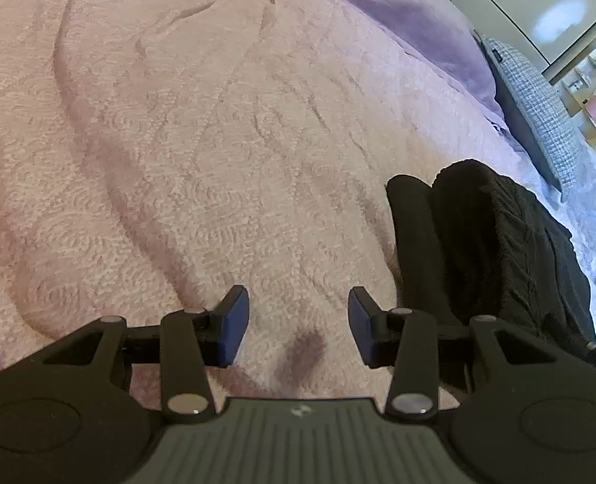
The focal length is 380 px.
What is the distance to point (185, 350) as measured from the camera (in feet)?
0.275

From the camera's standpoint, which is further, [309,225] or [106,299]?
[309,225]

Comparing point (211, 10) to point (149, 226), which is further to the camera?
point (211, 10)

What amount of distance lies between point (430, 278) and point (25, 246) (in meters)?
0.245

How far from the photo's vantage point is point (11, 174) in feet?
0.459

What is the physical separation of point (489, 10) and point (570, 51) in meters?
0.642

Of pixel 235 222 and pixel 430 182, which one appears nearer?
pixel 235 222

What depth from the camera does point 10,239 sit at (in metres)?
0.129

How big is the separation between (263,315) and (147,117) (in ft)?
0.434

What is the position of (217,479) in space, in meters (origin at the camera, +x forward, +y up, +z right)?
(0.047, -0.035, -0.011)

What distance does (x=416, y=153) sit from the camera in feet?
1.458

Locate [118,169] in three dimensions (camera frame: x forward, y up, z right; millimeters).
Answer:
(176, 35, -90)

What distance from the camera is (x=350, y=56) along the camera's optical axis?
0.480 meters

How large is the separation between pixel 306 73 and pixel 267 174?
0.181 m

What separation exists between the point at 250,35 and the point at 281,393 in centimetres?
34.3

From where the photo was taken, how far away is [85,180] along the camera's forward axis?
164 millimetres

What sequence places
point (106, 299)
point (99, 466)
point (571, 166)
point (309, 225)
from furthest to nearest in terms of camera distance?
1. point (571, 166)
2. point (309, 225)
3. point (106, 299)
4. point (99, 466)

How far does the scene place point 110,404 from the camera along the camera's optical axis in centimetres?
5.9

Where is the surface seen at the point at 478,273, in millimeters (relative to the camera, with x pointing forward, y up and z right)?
(251, -24, 127)

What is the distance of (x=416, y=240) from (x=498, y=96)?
2.166 ft

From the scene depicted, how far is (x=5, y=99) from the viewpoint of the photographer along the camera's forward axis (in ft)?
0.493

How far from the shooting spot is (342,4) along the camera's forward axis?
1.846 ft

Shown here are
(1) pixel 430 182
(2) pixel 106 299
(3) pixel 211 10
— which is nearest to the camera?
(2) pixel 106 299
